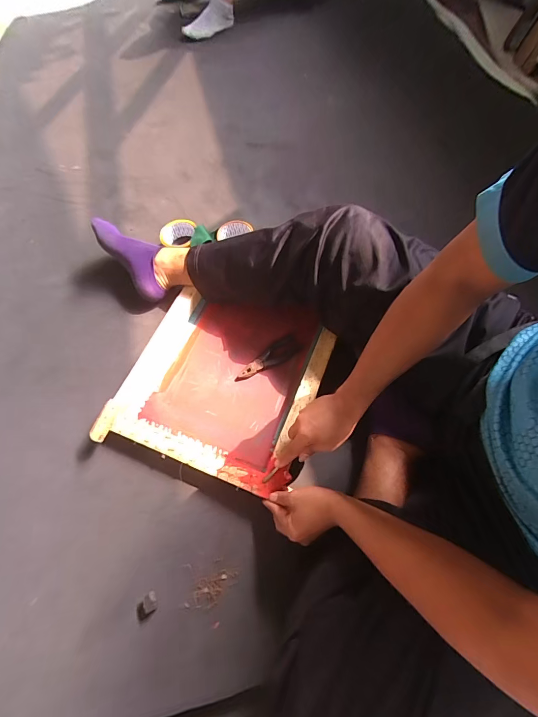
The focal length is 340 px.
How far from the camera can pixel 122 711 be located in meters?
0.481

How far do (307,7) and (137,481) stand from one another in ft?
5.588

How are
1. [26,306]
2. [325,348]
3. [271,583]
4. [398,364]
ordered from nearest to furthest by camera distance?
[398,364] → [271,583] → [325,348] → [26,306]

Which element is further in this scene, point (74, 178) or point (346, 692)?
point (74, 178)

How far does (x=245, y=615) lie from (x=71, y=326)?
672 millimetres

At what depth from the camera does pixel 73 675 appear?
1.672 feet

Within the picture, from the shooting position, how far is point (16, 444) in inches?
26.59

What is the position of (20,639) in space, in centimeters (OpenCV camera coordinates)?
(-40.0, 45.2, 54.7)

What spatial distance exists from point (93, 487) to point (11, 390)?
283 millimetres

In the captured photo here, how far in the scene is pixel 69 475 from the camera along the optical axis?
64.6cm

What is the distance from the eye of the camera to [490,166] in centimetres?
151.9

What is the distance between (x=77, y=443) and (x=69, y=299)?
1.169 ft

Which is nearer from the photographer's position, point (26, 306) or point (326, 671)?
point (326, 671)

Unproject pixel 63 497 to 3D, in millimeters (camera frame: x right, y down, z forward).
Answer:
(-382, 259, 632)

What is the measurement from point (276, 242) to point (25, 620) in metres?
0.771

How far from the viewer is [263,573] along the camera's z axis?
1.836 feet

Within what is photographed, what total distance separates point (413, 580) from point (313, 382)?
358 mm

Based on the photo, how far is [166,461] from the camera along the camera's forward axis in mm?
626

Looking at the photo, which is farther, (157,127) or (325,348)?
(157,127)

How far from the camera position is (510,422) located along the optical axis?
38.4 cm

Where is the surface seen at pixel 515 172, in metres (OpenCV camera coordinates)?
(0.243, -0.183, 0.335)

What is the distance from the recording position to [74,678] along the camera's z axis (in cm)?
50.6

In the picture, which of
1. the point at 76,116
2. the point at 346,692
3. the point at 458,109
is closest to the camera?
the point at 346,692
